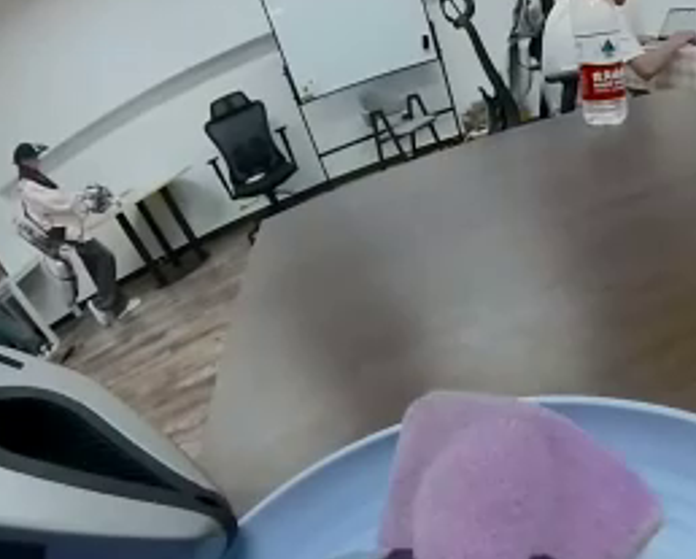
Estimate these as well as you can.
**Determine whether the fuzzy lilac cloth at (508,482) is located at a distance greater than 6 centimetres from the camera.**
yep

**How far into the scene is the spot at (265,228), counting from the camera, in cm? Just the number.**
63

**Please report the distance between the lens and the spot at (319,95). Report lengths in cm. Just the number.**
338

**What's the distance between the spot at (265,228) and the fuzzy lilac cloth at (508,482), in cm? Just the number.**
57

